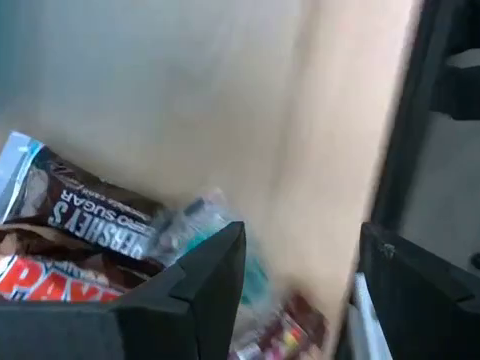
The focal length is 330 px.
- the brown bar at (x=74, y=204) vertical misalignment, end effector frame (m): up by 0.01
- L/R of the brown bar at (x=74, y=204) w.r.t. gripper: left
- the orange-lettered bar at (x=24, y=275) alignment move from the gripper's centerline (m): left by 0.09 / down by 0.01
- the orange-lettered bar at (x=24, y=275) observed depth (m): 0.10
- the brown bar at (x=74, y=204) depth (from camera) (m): 0.11
